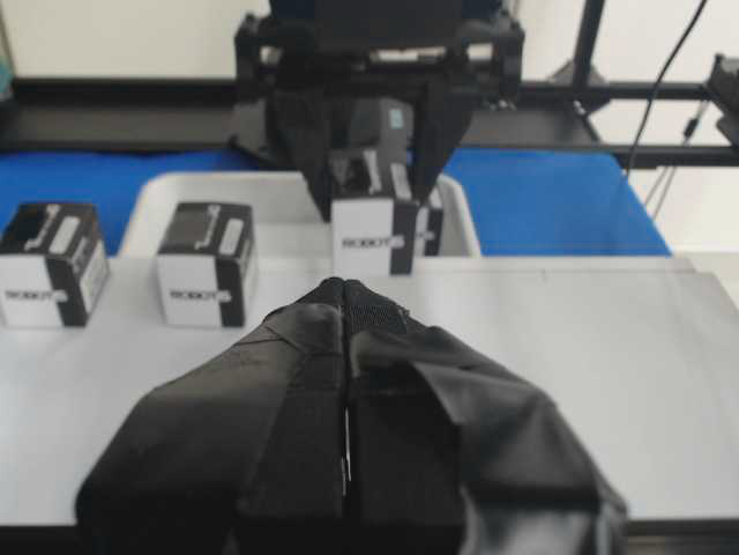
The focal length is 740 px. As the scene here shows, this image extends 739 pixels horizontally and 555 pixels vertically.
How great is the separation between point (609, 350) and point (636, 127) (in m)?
1.46

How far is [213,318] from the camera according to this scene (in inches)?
17.45

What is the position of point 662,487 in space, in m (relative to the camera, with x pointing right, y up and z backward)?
(0.153, -0.107, -0.366)

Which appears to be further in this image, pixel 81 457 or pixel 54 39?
pixel 54 39

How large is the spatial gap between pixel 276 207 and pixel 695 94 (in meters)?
0.60

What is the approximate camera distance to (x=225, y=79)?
89.6 cm

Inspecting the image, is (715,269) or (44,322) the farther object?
(715,269)

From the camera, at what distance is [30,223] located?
1.423 feet

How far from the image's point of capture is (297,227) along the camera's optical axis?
2.220ft

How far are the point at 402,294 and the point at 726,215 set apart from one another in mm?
1677

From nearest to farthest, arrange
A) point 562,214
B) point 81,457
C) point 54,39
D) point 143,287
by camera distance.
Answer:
point 81,457 → point 143,287 → point 562,214 → point 54,39

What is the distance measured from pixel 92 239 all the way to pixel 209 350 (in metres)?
0.10

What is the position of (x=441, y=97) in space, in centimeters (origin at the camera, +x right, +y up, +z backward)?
(3.9, 7.9, -33.3)

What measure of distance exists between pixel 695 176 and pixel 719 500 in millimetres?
1637

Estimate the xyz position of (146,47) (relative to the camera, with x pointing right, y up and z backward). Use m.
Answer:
(-0.432, 0.462, -1.511)

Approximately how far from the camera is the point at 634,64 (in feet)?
5.35

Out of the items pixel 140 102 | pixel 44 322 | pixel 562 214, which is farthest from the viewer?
pixel 140 102

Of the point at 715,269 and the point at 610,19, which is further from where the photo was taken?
the point at 715,269

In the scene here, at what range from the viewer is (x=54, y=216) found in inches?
17.33

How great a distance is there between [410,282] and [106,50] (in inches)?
49.05

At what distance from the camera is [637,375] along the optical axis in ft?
1.40

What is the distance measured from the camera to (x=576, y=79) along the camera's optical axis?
924 mm

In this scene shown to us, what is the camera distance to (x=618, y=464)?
0.38m
